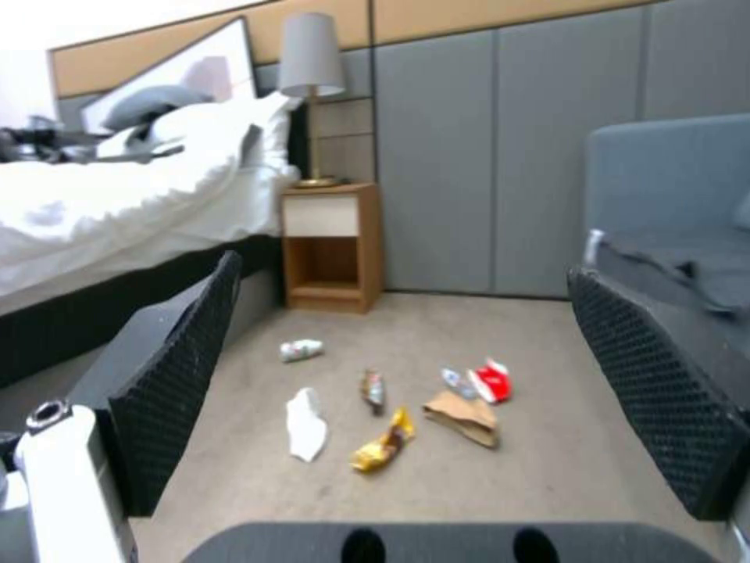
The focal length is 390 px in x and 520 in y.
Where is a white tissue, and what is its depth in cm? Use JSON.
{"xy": [305, 427], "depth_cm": 95.6}
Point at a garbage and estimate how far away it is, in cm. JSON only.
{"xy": [381, 450], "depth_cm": 87.5}
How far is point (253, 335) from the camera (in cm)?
153.7
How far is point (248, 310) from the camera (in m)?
1.602
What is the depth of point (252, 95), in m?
1.861
